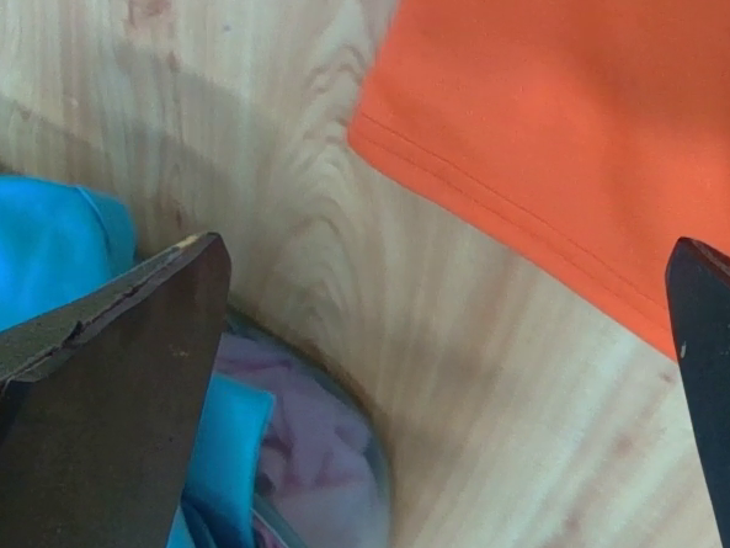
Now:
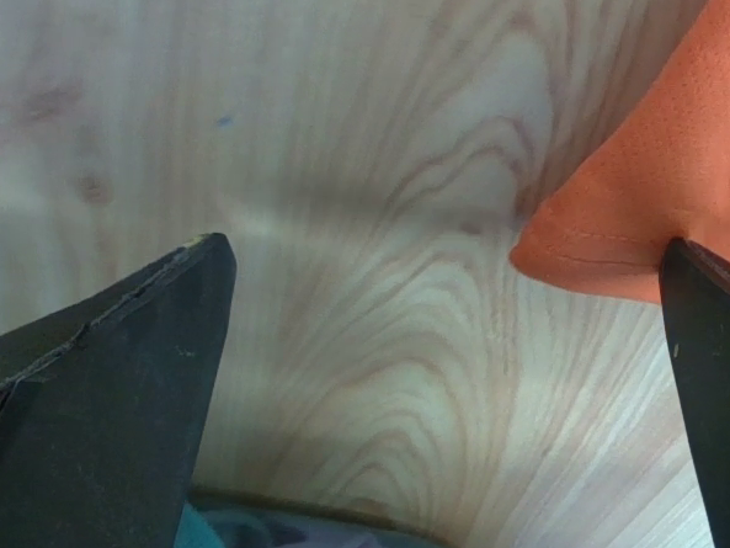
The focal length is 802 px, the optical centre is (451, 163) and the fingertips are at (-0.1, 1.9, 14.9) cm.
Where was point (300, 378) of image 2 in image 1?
[270, 217]
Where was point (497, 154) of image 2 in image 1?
[350, 71]
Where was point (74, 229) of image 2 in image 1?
[164, 86]
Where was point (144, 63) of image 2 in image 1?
out of view
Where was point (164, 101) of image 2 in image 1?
[202, 13]
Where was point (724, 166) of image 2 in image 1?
[449, 92]
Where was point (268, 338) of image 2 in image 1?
[251, 181]
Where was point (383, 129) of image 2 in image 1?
[295, 46]
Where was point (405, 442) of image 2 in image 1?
[326, 292]
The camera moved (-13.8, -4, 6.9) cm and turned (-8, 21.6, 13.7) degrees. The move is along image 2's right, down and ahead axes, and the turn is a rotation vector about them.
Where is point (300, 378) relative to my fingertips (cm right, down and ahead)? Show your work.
Same point in image 1: (270, 217)
Lens distortion: small
Without the rotation = (270, 217) rotated by (8, -21.6, -13.7) degrees = (-84, 193)
Shift in x = -84 - 300 = -384 px
Pixels from centre = -84 - 451 = -535 px
Depth = (focal length * move right - pixels from centre * move ahead) / shift = (802 * (-13.8) - (-535) * 6.9) / (-384) = (-11067.6 - (-3691.5)) / (-384) = -7376.1 / (-384) = 19.2 cm
Right of the camera = (x - centre x) * depth / focal length = (300 - 451) * 19.2 / 802 = -3.6 cm
Down from the camera = (y - centre y) * depth / focal length = (378 - 163) * 19.2 / 802 = 5.1 cm
From the fingertips = (right, down, depth) - fingertips = (-3.6, 5.1, 19.2) - (-0.1, 1.9, 14.9) = (-3.5, 3.2, 4.3) cm
If I closed now, would that point be between the fingertips? no
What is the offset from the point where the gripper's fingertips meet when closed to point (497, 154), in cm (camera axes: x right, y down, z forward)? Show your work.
Same point in image 1: (350, 71)
Lens distortion: small
Without the rotation = (350, 71) rotated by (8, -21.6, -13.7) degrees = (-33, 5)
Shift in x = -33 - 497 = -530 px
Pixels from centre = -33 - 451 = -484 px
Depth = (focal length * move right - pixels from centre * move ahead) / shift = (802 * (-13.8) - (-484) * 6.9) / (-530) = (-11067.6 - (-3339.6)) / (-530) = -7728 / (-530) = 14.6 cm
Right of the camera = (x - centre x) * depth / focal length = (497 - 451) * 14.6 / 802 = 0.8 cm
Down from the camera = (y - centre y) * depth / focal length = (154 - 163) * 14.6 / 802 = -0.2 cm
From the fingertips = (right, down, depth) - fingertips = (0.8, -0.2, 14.6) - (-0.1, 1.9, 14.9) = (0.9, -2.1, -0.3) cm
If I closed now, would that point be between the fingertips? maybe
